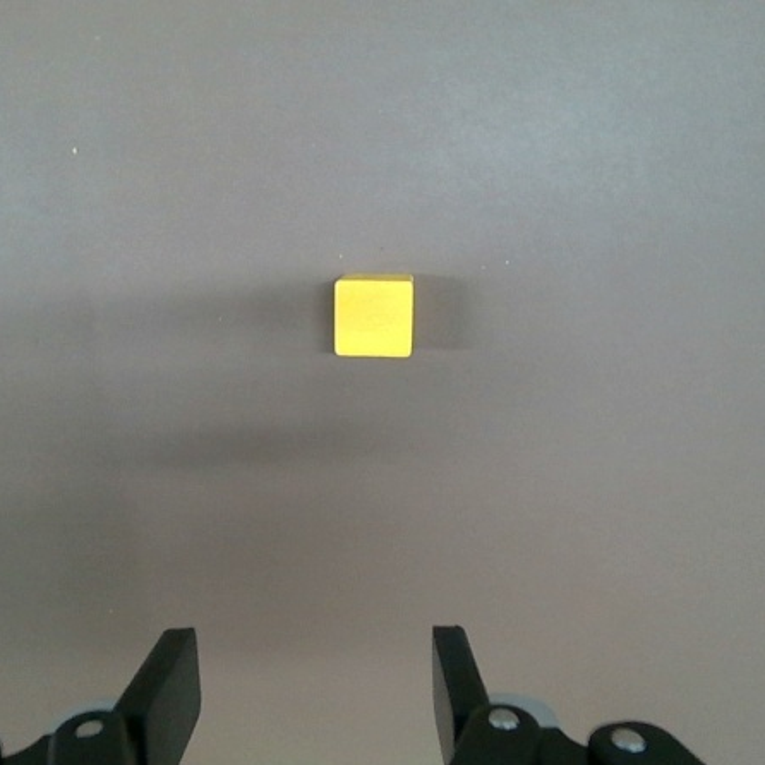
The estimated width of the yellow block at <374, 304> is 2.0 in.
